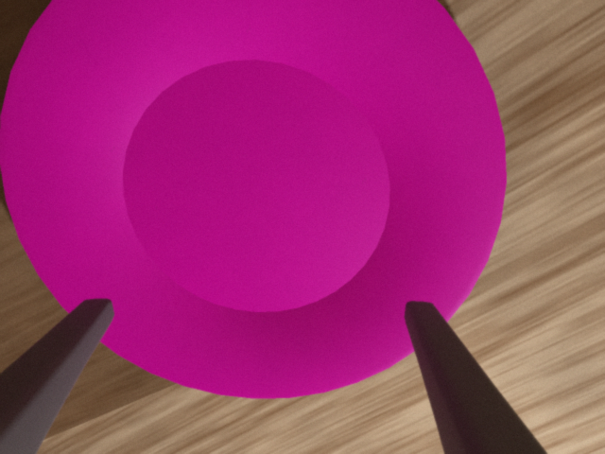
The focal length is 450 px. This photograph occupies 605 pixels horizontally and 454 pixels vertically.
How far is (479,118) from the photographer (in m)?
0.159

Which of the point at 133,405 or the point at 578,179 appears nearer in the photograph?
the point at 578,179

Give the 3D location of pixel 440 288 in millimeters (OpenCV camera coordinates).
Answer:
(58, 26, 189)

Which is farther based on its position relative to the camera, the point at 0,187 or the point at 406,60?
the point at 0,187

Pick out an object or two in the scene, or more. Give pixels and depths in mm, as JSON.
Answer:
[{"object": "plate", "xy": [253, 180], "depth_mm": 181}]

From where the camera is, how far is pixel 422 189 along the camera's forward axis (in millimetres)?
176

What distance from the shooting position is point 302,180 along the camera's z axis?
18.1cm

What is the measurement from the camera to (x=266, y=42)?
0.517ft

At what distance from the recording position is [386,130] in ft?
0.559

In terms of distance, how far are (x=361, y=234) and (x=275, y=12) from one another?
0.299 feet

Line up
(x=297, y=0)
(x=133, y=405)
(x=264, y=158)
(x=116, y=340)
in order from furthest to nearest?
(x=133, y=405) → (x=116, y=340) → (x=264, y=158) → (x=297, y=0)

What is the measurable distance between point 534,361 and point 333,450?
0.117m

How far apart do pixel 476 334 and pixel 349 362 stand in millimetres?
64

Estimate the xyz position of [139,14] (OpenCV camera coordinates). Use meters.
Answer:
(-0.054, -0.071, 0.150)

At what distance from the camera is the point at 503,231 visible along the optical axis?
0.193m

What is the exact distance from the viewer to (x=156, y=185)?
183mm

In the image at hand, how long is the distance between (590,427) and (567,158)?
153 millimetres

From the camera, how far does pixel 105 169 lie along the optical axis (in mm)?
178
